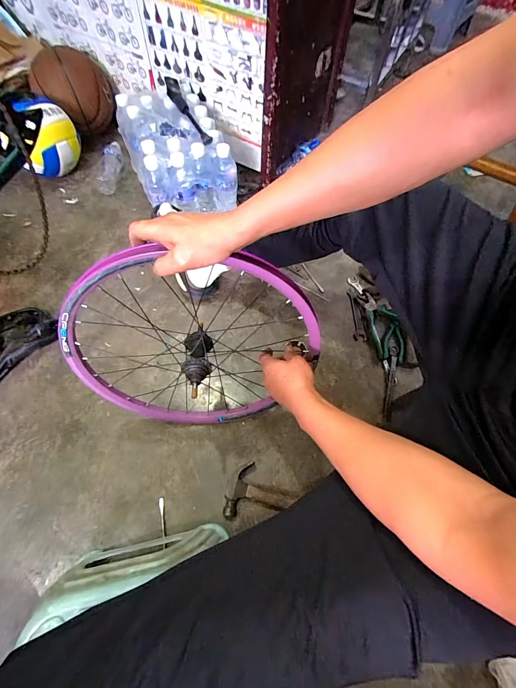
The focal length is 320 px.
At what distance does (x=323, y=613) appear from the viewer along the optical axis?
27.7 centimetres

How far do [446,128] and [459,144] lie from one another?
1.7cm

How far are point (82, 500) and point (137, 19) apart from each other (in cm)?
119.1

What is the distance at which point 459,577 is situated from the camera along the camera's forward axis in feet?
0.775

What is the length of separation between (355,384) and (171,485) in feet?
1.496

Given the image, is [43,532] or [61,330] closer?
[61,330]

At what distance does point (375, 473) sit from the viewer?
317mm

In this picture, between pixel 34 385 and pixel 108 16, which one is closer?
pixel 34 385

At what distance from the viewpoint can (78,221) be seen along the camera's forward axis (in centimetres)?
93.2

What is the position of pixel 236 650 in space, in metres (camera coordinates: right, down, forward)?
(-0.019, 0.268, 0.280)

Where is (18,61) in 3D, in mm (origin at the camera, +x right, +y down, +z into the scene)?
(-751, -887, 1005)

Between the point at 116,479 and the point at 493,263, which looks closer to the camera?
the point at 493,263

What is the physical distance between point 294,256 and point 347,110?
36.75 inches

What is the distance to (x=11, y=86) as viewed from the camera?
1005 millimetres

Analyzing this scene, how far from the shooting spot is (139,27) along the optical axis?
0.864 metres

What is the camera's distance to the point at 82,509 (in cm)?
61.9

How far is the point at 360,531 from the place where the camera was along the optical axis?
31.7 centimetres

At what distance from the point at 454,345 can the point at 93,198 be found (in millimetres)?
1065

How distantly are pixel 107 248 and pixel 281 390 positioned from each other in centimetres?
72.5

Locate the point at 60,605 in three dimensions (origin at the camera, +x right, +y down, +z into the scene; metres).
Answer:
(-0.239, 0.317, 0.388)

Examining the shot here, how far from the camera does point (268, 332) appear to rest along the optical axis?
2.669 ft

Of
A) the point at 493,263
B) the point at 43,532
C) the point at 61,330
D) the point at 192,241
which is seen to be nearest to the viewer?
the point at 192,241

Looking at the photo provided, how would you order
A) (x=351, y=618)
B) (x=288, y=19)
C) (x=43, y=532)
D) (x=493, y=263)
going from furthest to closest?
(x=288, y=19) → (x=43, y=532) → (x=493, y=263) → (x=351, y=618)
